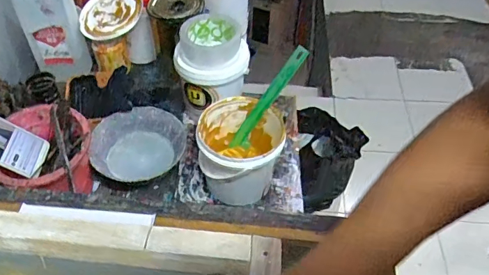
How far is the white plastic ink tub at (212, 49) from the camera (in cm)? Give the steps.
Endpoints: (173, 52), (250, 53)
Real size ≈ 12.7 cm
Apparent size = √((250 − 173)² + (53 − 52)²) = 77 px
Focal length ≈ 440 px
Distance = focal length × real size ÷ apparent size = 440 × 12.7 ÷ 77 = 72.6 cm
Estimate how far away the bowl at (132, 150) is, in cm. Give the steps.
Endpoints: (89, 145), (186, 145)
Real size ≈ 16.4 cm
Apparent size = 186 − 89 = 97 px
Distance = focal length × real size ÷ apparent size = 440 × 16.4 ÷ 97 = 74.4 cm
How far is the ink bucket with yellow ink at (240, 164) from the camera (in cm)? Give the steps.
Endpoints: (240, 95), (240, 206)
Real size ≈ 17.1 cm
Apparent size = 206 − 95 = 111 px
Distance = focal length × real size ÷ apparent size = 440 × 17.1 ÷ 111 = 67.8 cm
